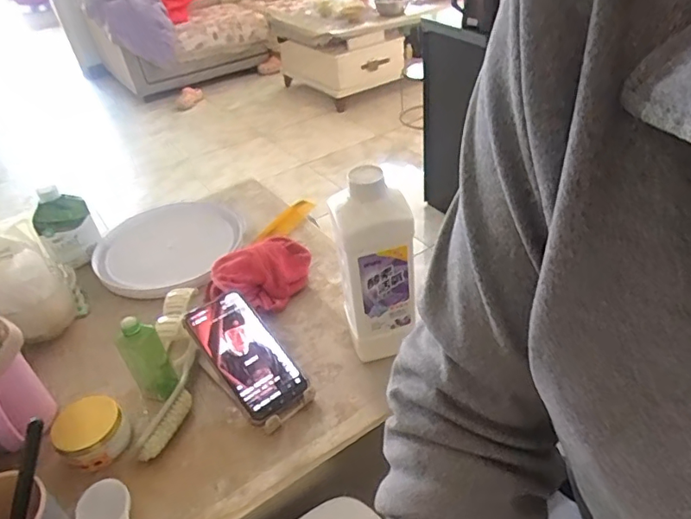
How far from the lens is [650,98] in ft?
0.551

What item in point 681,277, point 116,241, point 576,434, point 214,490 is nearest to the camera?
point 681,277

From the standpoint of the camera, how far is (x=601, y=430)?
0.204m

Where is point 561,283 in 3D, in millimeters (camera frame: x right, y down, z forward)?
(84, 9, 201)

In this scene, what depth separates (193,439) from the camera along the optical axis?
585 mm

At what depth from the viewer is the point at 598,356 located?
202 millimetres

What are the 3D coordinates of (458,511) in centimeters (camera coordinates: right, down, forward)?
(6.1, 13.6, 28.0)

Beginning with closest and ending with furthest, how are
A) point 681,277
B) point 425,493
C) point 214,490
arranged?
1. point 681,277
2. point 425,493
3. point 214,490

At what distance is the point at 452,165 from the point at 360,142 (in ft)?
2.405

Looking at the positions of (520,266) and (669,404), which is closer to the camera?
(669,404)

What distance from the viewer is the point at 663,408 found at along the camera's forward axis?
19.0 centimetres

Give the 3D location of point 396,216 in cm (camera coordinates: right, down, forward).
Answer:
(5.2, -4.4, 53.4)

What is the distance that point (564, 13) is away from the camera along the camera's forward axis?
0.191 m

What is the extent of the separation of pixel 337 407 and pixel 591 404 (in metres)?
0.422

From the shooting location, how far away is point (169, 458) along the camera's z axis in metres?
0.569

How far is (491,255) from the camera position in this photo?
257 mm

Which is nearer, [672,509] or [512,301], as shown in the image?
[672,509]

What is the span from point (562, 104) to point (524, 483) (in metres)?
0.209

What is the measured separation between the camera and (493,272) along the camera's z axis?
25.8 cm

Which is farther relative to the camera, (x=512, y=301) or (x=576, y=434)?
(x=512, y=301)

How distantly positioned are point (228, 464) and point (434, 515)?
1.083 ft

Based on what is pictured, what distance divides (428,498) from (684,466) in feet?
0.452

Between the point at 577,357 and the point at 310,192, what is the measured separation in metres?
2.373
